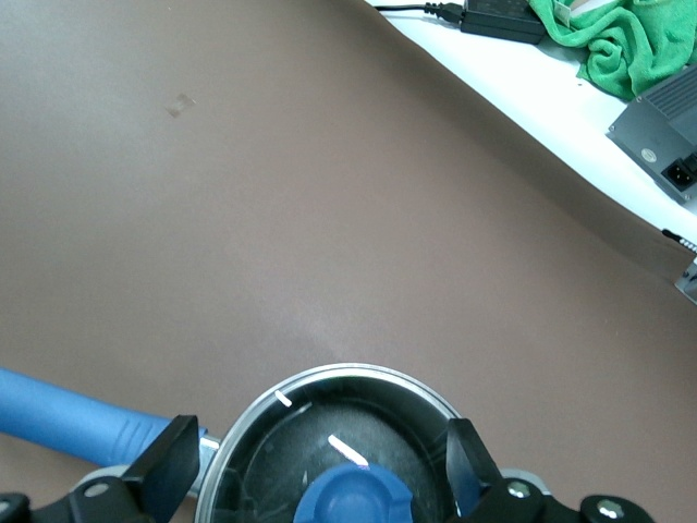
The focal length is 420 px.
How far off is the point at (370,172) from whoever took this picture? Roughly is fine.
About 44 centimetres
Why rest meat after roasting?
Resting lets the meat hold on to more of its juices when it is cut.
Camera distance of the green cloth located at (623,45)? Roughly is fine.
About 50 centimetres
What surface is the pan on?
A plain brown surface
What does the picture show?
A robot gripper's view of a blue-handled pan with a glass lid on a brown surface, with a green cloth and some electrical gear in the top right corner.
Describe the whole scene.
A pan with a blue handle and a clear lid with a blue knob sits at the bottom of the view, between two black gripper fingers. Most of the picture is a plain brown surface with a small pale mark on it. Beyond its edge, at the top right, a green cloth, a black power adapter and a grey metal box rest on a white surface.
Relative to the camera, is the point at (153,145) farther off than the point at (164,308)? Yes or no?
Yes
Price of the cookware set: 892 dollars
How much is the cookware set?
The cookware set costs 892 dollars.
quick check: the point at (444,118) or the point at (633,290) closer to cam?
The point at (633,290)
